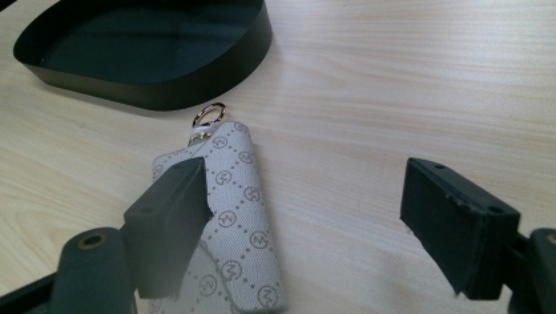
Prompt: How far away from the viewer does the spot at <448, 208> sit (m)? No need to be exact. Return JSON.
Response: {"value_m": 0.07}

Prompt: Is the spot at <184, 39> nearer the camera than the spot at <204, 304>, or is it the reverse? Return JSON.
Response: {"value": "spot at <204, 304>"}

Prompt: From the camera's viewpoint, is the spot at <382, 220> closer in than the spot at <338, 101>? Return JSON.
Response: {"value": true}

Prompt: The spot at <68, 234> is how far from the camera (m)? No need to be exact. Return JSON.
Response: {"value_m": 0.19}

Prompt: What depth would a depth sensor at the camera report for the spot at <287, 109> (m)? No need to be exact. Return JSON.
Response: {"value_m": 0.20}

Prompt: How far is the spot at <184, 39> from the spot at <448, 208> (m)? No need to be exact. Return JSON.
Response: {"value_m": 0.28}

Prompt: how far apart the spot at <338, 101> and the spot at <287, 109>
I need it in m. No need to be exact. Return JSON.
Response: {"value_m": 0.04}

